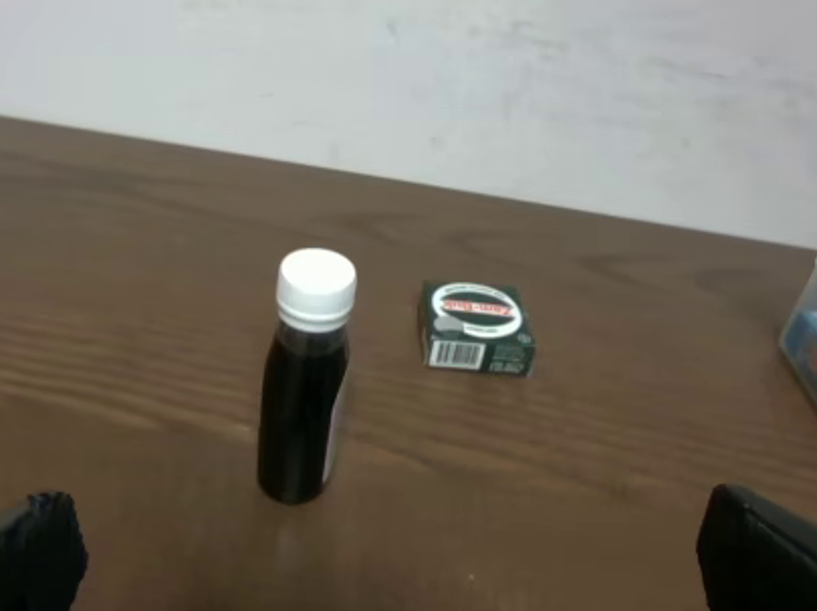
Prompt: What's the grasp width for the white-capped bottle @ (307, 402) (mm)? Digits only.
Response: 32

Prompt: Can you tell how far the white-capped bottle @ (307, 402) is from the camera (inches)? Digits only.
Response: 10.4

